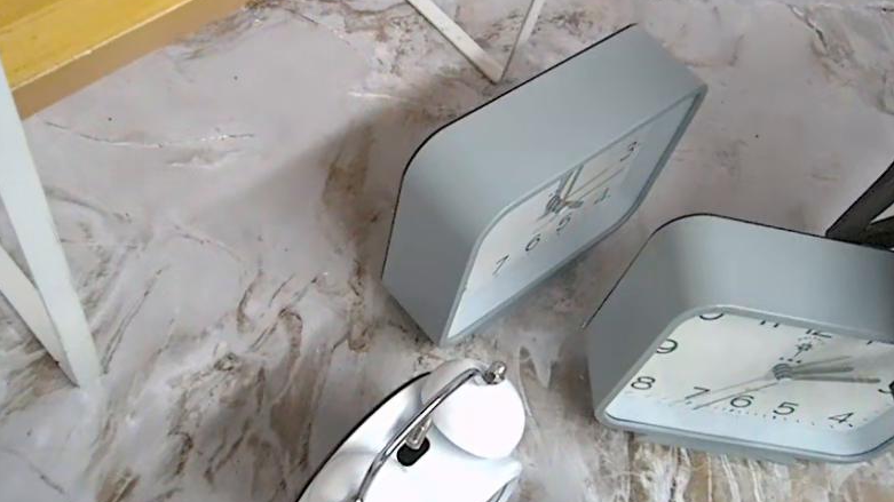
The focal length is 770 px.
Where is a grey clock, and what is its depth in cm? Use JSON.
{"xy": [533, 170], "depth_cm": 29.1}
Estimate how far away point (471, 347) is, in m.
0.37
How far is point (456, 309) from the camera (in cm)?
32.4
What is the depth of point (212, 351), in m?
0.34
